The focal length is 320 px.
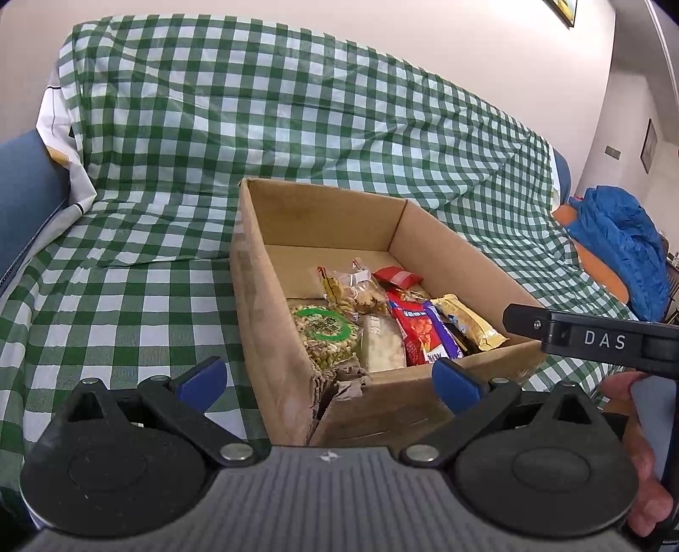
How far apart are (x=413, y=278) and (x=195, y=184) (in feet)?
1.555

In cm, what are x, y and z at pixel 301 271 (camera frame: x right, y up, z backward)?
(-4.1, 1.7, -44.0)

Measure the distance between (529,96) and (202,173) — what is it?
4.499ft

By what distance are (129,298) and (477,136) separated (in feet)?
3.323

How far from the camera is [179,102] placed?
493 mm

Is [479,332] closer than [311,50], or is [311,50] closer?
[479,332]

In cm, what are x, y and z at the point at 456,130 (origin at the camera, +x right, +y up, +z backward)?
(37.6, 45.9, -81.5)

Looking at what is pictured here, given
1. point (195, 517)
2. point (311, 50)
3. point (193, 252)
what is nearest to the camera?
point (195, 517)

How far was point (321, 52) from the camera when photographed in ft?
1.968

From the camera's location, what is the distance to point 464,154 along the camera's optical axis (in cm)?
84.1

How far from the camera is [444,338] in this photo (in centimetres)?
33.7

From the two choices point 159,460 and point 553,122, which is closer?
point 159,460

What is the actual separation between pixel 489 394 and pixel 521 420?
0.014 meters

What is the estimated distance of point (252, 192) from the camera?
418 millimetres

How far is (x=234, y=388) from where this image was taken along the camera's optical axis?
283 millimetres

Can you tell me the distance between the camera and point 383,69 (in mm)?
677

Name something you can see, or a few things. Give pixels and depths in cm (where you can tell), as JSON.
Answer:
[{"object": "red chips packet", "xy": [418, 326], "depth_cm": 33.6}, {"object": "open cardboard box", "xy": [255, 271]}, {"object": "green-labelled nut pack", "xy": [324, 329], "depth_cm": 30.0}, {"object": "blue garment", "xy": [615, 250]}, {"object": "small red pack", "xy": [399, 276], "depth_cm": 44.3}, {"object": "yellow bar", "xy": [469, 321], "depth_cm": 34.0}]

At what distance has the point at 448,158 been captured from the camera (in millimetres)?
816
